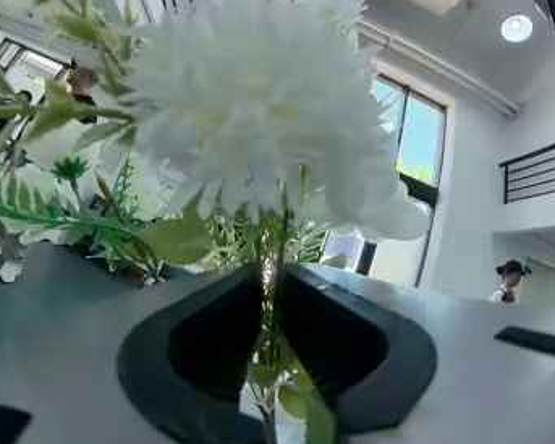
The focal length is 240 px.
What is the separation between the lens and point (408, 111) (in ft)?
12.675

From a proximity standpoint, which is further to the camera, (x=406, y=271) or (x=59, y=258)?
(x=406, y=271)

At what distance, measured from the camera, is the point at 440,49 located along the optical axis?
3.350m

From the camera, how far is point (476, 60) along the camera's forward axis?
3.463 metres

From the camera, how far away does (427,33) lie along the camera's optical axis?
135.50 inches

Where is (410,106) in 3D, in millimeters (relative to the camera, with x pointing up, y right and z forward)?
(2027, 2532, 3875)

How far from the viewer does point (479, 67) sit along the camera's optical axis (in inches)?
136.11

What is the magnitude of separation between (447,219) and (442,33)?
364.9cm

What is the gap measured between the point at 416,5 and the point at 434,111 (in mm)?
2085

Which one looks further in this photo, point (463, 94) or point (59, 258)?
point (463, 94)

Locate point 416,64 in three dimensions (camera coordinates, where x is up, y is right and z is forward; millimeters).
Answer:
(2755, 2662, 3516)

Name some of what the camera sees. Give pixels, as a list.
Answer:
- flowers [249, 102]

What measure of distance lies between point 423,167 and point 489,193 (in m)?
1.414

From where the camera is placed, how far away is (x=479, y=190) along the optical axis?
12.018ft

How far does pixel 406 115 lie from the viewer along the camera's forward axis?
3852 millimetres

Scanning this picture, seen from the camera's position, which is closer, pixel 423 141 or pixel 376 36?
pixel 376 36

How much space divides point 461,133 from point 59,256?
6223mm

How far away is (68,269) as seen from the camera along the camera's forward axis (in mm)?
2086
